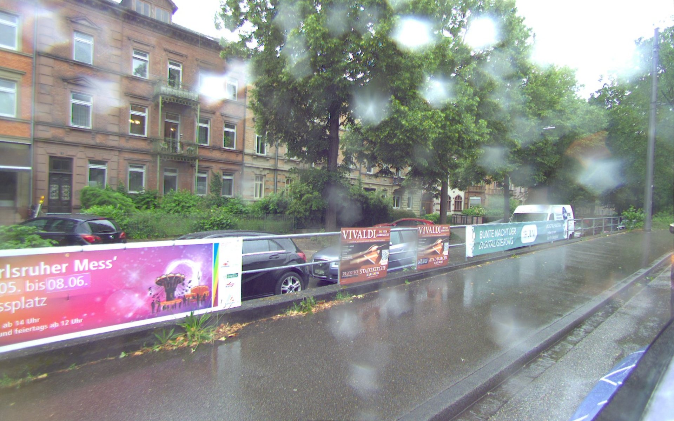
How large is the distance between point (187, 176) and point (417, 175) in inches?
682

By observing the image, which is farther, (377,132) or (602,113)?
(602,113)

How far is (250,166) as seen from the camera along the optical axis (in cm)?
2791

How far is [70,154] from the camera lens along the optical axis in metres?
20.1

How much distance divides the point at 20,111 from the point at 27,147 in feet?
6.45

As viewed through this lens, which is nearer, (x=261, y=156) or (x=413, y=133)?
(x=413, y=133)

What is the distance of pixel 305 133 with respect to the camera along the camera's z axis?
1928cm

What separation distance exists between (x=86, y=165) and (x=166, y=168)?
478cm

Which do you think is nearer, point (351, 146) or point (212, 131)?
point (351, 146)

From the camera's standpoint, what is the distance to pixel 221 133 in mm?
26184

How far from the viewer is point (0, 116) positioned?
1804 centimetres

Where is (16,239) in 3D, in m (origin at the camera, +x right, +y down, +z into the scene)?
(-7.69, 0.76, 8.48)

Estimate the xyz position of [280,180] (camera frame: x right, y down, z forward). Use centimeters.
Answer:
(-442, -216, 2969)

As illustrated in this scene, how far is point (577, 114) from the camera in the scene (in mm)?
27069

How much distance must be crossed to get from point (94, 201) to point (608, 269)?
19.1 meters

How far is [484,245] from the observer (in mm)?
8525

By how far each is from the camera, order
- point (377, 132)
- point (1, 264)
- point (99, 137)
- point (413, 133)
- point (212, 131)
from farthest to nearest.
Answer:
1. point (212, 131)
2. point (99, 137)
3. point (377, 132)
4. point (413, 133)
5. point (1, 264)

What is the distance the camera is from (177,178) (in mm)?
24353

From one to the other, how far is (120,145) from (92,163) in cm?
189

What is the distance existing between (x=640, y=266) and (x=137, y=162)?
24825mm

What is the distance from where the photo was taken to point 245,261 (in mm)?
6173

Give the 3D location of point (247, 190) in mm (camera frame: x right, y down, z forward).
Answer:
(-6772, -1241, 27824)

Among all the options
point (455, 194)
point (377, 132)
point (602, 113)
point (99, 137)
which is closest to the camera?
point (377, 132)
